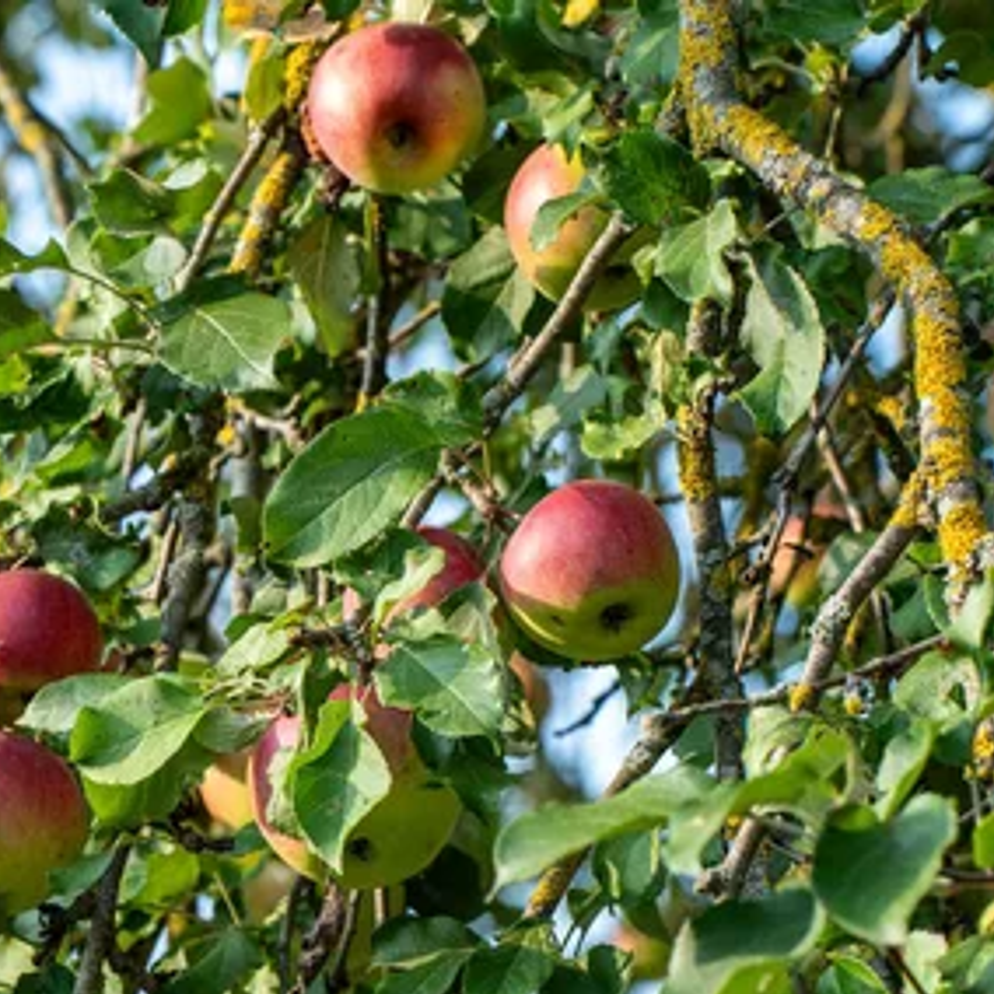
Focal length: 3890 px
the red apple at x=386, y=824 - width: 7 cm.
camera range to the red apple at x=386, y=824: 137 cm.
